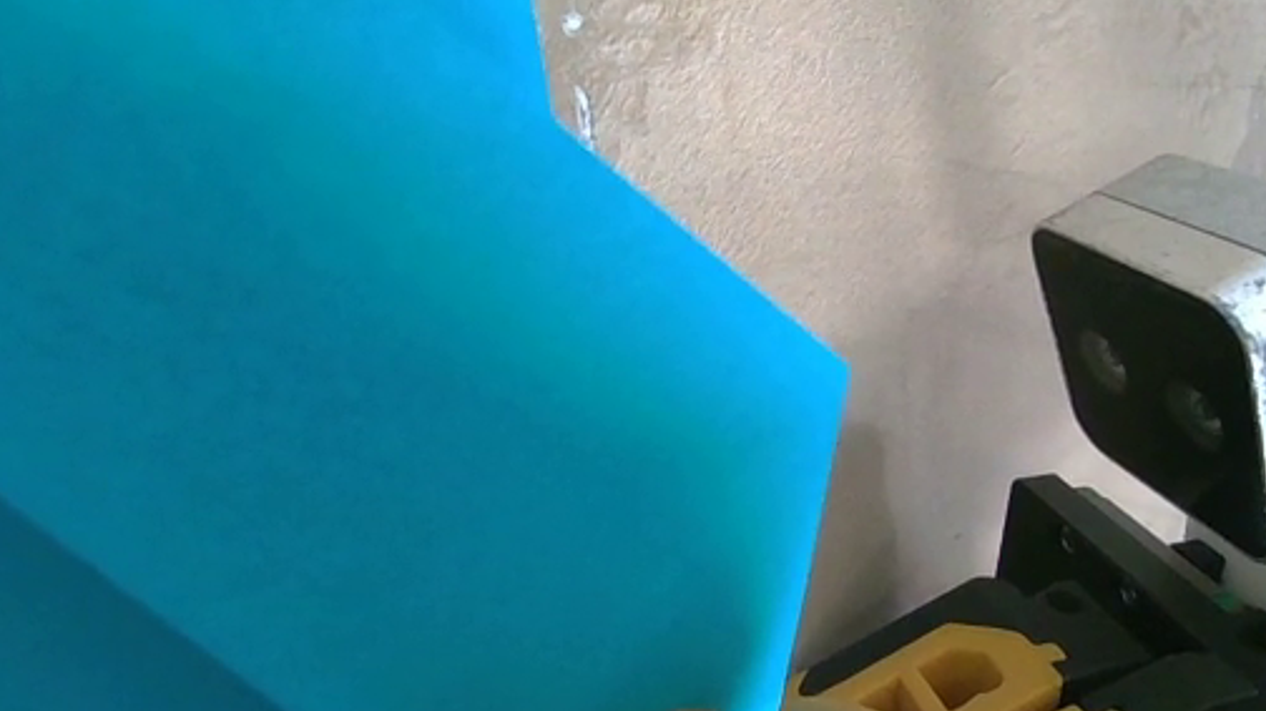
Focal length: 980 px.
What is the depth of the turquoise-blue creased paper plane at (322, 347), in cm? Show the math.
Physical size ≈ 4.7 cm
Edge pixels: (135, 595), (521, 84)
Size in the image = √((521 − 135)² + (595 − 84)²) = 640 px
Depth = focal length × physical size / size in the image = 980 × 4.7 / 640 = 7.2 cm
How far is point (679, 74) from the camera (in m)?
0.106
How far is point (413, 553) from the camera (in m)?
0.079
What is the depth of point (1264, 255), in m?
0.111
